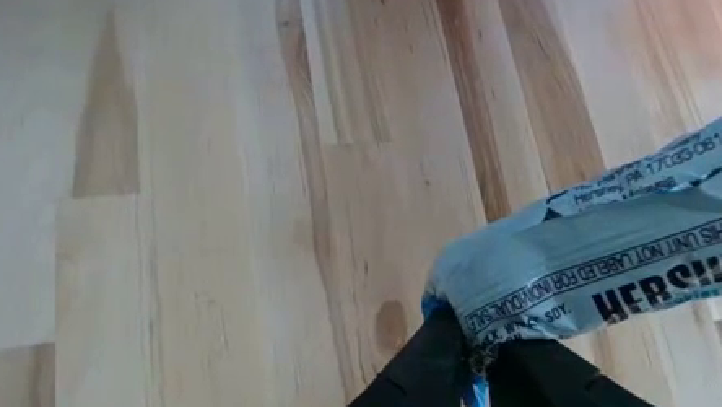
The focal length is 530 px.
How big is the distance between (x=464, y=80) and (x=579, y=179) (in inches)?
3.79

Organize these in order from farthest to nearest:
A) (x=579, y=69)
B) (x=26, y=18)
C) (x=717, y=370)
(x=579, y=69) > (x=26, y=18) > (x=717, y=370)

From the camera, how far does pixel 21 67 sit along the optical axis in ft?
1.004

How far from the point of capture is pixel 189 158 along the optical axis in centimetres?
29.7

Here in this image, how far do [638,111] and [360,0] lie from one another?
19.9cm

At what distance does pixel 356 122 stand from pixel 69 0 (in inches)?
6.80

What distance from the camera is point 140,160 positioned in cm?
29.4

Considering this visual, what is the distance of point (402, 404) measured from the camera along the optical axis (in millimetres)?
64

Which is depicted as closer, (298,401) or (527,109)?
(298,401)

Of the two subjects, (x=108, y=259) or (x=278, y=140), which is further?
(x=278, y=140)

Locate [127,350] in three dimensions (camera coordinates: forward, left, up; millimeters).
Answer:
(259, 109, -70)

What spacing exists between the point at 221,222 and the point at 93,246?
0.199 ft

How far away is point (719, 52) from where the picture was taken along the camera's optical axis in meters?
0.370

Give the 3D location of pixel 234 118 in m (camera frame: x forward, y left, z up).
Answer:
(0.308, 0.068, 0.047)

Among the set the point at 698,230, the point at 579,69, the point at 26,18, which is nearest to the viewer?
the point at 698,230

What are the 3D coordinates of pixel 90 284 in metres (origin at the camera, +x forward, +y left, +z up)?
(0.269, 0.129, -0.039)

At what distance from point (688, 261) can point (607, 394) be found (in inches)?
1.28

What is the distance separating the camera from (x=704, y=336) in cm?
28.9

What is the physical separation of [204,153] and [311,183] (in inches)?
2.31

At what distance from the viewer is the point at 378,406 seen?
0.210 ft

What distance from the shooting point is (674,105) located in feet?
1.140

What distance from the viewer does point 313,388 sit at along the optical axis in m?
0.259

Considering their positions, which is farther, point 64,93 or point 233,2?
point 233,2
